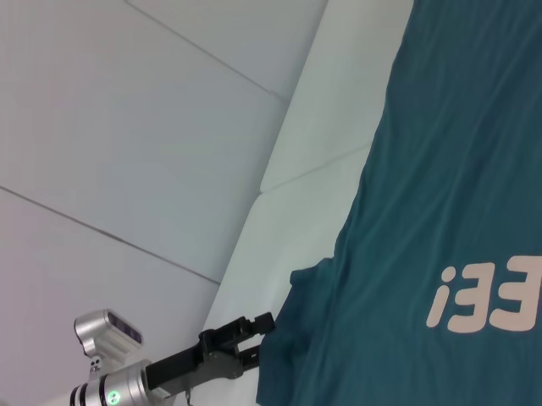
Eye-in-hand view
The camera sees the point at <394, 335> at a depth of 43.4cm.
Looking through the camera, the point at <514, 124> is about 42.9cm away.
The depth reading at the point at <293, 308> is 60.2cm.
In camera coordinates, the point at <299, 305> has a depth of 59.7cm.
